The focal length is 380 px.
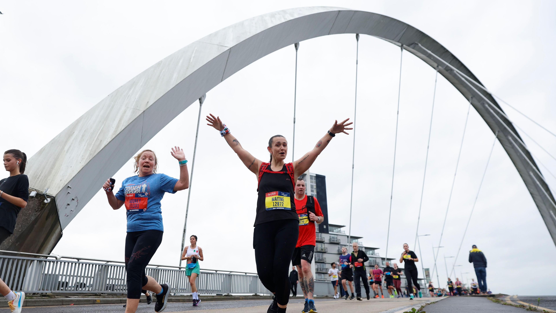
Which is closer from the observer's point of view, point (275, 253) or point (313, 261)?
point (275, 253)

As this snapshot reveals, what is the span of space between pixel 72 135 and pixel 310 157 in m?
5.09

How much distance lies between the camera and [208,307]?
644cm

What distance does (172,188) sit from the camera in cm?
327

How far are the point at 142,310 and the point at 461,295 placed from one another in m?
16.5

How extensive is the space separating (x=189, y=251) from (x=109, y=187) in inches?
199

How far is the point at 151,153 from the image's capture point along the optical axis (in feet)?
11.4

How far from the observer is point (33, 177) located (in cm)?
585

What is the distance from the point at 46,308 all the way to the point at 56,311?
0.77m

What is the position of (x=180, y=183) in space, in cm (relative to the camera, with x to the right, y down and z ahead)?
(-84, 23, 326)

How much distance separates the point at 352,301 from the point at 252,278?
5556 mm

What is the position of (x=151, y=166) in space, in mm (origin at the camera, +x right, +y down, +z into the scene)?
(-1126, 86, 3412)

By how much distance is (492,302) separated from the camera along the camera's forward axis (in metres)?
7.86

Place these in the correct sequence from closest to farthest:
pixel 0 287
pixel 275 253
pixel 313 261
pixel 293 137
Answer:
pixel 275 253
pixel 0 287
pixel 313 261
pixel 293 137

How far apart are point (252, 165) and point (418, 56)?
51.2 ft

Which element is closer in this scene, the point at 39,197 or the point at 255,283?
the point at 39,197

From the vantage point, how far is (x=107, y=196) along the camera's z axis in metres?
3.31

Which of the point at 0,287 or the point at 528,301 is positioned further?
the point at 528,301

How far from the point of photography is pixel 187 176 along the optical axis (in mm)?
3268

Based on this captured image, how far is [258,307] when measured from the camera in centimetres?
630

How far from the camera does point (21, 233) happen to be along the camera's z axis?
545cm

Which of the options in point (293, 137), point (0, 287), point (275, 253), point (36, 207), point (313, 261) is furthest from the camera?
point (293, 137)

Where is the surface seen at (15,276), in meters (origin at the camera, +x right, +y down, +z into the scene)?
(-3.91, 1.79, 5.68)
